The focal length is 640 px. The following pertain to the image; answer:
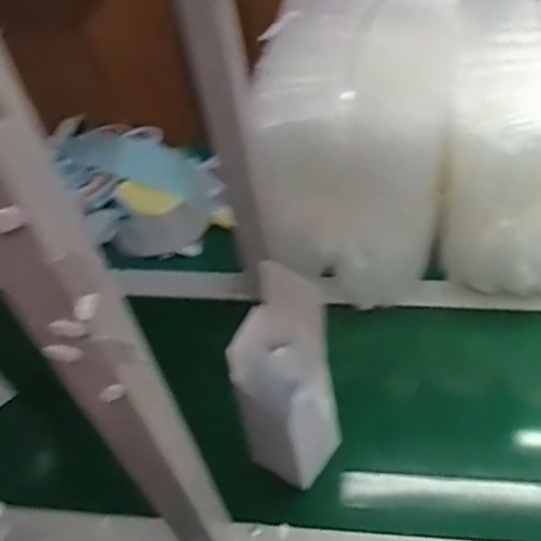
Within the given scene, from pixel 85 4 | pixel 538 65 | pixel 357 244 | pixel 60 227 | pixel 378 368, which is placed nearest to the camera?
pixel 60 227

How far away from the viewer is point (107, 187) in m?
1.020

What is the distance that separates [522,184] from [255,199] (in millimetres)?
297

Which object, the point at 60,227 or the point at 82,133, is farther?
the point at 82,133

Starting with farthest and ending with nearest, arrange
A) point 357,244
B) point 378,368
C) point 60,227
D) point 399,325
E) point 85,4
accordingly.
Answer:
point 85,4, point 378,368, point 399,325, point 357,244, point 60,227

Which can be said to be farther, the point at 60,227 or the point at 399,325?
the point at 399,325

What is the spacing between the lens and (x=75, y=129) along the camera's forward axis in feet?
3.523

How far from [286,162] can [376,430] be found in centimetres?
58.0

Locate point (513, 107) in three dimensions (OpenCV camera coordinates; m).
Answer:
(0.248, -0.166, 0.653)

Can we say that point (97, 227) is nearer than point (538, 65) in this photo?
No

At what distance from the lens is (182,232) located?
922 mm

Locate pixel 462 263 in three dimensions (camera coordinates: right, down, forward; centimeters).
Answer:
(24.1, -0.9, 79.1)

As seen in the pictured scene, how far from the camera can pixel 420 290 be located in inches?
32.67

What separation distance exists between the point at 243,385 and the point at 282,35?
1.383ft

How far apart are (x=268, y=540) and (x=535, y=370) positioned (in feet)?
1.720

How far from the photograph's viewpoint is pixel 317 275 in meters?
0.812

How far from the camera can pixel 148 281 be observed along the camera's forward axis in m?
0.903

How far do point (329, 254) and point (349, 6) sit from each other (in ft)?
0.984

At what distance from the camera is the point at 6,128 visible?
276 millimetres

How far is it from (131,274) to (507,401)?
2.086ft

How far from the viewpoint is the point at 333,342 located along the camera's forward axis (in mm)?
915

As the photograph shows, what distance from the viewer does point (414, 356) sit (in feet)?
3.148

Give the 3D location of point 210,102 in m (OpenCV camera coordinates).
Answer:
(-0.057, -0.163, 0.662)
